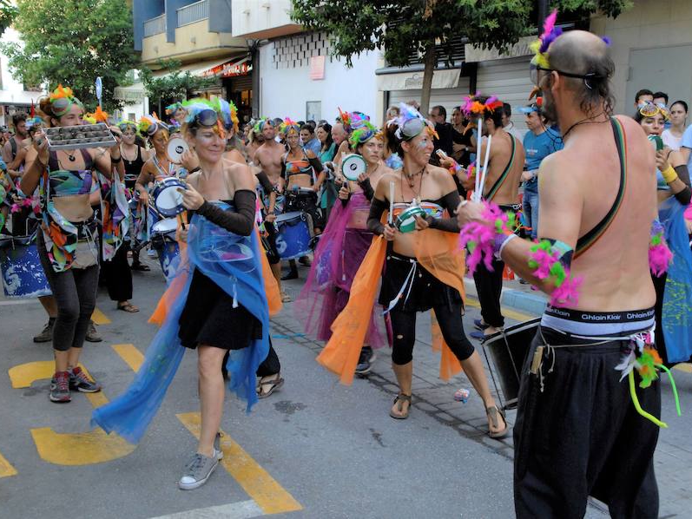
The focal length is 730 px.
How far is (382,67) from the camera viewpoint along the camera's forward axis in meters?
17.8

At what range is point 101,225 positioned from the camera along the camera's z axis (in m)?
5.42

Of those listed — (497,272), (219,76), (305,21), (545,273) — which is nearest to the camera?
(545,273)

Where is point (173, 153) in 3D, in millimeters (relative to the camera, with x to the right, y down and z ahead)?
(-942, -580, 3996)

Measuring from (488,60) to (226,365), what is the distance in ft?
38.2

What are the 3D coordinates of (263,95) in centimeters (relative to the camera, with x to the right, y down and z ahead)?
(-273, -544, 2419)

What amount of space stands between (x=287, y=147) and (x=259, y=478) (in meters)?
5.91

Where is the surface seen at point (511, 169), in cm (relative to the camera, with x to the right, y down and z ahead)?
(139, -75, 607)

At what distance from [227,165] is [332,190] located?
17.0ft

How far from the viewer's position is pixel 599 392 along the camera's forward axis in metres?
2.34

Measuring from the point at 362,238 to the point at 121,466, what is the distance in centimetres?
264

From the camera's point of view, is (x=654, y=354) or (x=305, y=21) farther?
(x=305, y=21)

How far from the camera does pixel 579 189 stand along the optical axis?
84.6 inches

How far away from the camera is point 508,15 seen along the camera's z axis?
10.9 metres

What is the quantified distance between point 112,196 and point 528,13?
791 cm

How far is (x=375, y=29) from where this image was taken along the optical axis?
12283mm

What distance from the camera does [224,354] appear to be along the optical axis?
3.86 m

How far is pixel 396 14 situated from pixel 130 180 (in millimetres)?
5408

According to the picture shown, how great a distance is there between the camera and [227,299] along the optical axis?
149 inches

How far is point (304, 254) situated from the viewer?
8439 mm

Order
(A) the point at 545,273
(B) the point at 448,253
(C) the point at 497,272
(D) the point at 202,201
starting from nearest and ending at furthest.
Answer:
(A) the point at 545,273 → (D) the point at 202,201 → (B) the point at 448,253 → (C) the point at 497,272

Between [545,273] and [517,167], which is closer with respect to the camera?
[545,273]

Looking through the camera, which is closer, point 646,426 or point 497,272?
point 646,426
